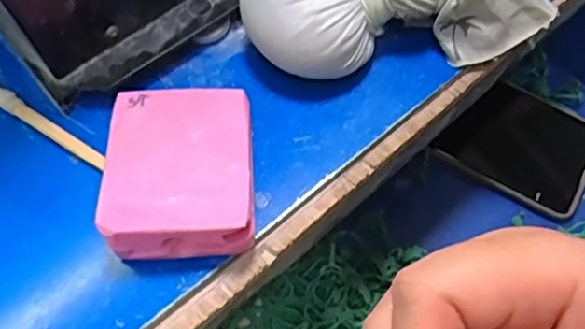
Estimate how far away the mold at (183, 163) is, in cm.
25.8
